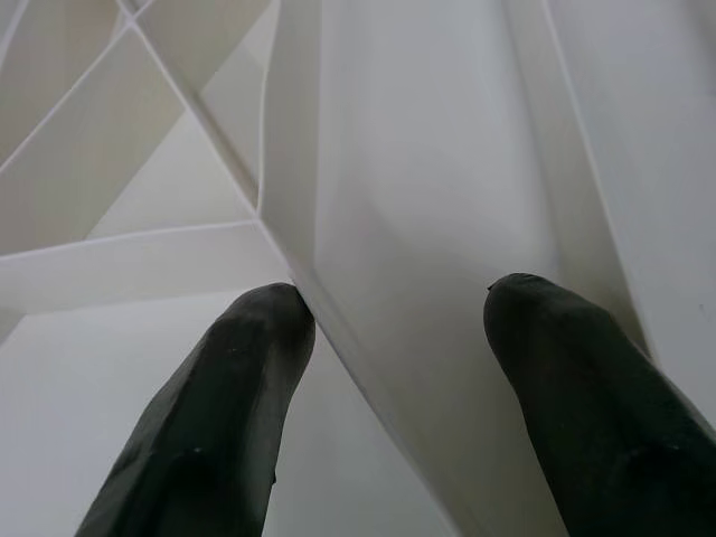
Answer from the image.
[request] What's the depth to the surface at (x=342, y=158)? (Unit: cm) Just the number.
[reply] 15.3
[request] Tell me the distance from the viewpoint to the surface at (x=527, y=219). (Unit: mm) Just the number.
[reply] 129
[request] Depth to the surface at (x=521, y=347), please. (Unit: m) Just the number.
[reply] 0.086
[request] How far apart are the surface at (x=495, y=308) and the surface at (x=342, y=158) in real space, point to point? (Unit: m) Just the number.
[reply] 0.080
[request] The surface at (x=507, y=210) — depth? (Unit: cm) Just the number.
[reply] 13.2
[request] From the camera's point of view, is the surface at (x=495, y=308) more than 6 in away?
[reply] no
